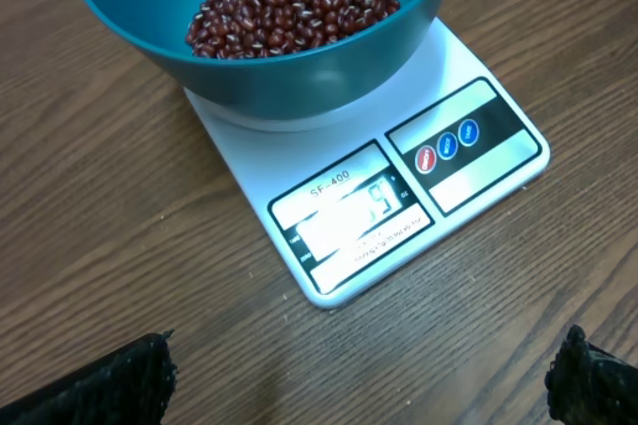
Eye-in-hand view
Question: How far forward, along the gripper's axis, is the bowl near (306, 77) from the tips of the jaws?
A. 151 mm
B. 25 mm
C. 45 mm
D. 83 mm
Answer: D

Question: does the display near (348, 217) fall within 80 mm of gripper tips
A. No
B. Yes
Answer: A

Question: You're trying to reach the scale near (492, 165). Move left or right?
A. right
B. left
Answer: A

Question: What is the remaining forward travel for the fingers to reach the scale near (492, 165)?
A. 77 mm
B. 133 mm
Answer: B

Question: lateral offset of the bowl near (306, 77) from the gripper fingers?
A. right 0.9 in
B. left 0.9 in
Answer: B

